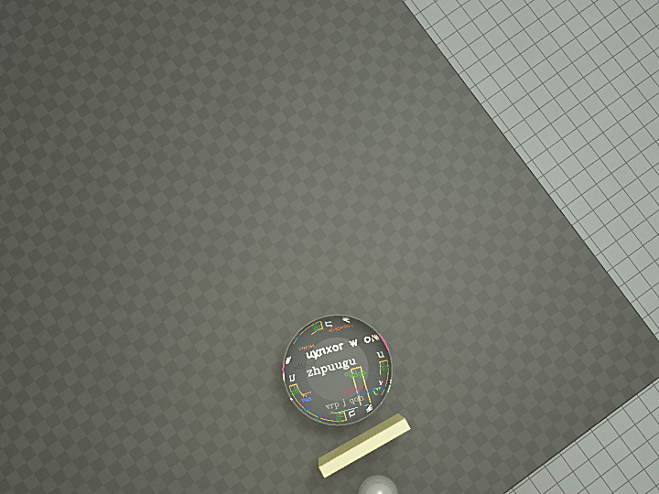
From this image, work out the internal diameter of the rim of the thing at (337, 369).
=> 103 millimeters
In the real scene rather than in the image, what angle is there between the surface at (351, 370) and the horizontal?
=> 0 deg
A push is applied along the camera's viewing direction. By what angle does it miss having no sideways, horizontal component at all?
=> 7 deg
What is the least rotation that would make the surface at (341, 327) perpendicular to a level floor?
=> 48 deg
